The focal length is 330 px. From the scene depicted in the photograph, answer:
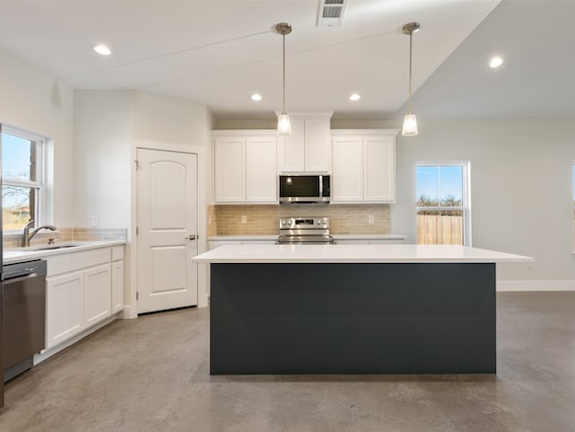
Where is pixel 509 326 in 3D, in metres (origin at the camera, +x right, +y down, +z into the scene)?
(2.37, 1.17, 3.41)

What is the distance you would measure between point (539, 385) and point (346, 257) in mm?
1617

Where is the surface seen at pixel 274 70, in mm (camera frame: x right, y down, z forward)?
(-133, -1515, 3401)

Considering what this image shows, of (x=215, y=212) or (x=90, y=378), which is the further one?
(x=215, y=212)

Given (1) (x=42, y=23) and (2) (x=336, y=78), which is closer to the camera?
(1) (x=42, y=23)

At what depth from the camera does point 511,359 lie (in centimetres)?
262

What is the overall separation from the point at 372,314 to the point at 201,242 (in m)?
2.62

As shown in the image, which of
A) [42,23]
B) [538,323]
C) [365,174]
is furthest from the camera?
[365,174]

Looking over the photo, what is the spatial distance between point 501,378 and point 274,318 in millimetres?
1695

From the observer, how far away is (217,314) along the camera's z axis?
2419 mm

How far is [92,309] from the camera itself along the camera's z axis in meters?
3.25

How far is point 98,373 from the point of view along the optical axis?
252cm

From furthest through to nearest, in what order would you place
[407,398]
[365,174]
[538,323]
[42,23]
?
[365,174] → [538,323] → [42,23] → [407,398]

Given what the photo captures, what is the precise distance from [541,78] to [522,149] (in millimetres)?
1503

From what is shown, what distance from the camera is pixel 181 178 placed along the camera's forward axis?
4191 millimetres

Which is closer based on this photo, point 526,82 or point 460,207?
point 526,82

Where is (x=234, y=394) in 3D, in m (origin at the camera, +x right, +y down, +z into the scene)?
(-0.35, 1.18, 2.18)

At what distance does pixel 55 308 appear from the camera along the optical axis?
2.75m

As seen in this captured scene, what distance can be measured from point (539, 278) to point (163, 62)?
6010mm

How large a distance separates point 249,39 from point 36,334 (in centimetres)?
290

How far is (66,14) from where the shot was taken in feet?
8.14

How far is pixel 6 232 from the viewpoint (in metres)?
3.07

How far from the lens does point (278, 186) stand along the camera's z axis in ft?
15.5
